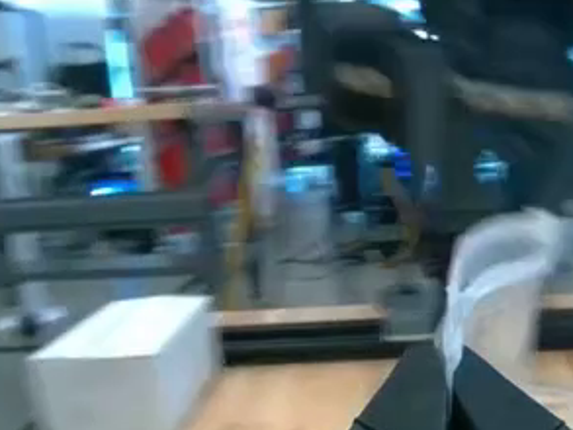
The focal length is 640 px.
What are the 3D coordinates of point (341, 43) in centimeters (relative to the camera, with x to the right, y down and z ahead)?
(2.6, -7.9, 30.1)

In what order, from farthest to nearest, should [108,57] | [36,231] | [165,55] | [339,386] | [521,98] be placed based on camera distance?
[108,57] > [165,55] > [36,231] > [339,386] > [521,98]

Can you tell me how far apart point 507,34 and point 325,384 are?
0.41 metres

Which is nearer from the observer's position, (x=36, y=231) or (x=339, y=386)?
(x=339, y=386)

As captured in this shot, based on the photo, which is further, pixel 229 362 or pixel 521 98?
pixel 229 362

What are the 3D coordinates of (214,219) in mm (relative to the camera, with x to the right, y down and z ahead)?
(-241, 21, 2268)

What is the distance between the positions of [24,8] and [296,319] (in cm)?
498.9

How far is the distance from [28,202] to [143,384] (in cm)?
217.5

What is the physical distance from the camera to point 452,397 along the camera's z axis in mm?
82

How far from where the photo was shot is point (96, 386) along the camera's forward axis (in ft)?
1.71

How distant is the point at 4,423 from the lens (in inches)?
89.78

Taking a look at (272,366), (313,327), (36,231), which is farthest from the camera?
(36,231)

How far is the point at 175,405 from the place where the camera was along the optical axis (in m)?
0.54

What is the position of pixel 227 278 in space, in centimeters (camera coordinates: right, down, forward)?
(-20.3, 23.2, 233.6)

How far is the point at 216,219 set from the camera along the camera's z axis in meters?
2.27

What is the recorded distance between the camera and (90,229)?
2465 mm

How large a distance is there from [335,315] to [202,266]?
1.63m

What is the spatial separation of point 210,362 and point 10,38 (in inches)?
198.53

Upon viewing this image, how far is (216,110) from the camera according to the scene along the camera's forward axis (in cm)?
230.2

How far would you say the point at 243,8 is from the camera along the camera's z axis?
380.5 centimetres

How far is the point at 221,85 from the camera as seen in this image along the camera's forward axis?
3786 millimetres

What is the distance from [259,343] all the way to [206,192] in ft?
5.16

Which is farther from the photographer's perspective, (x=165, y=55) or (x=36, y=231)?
(x=165, y=55)
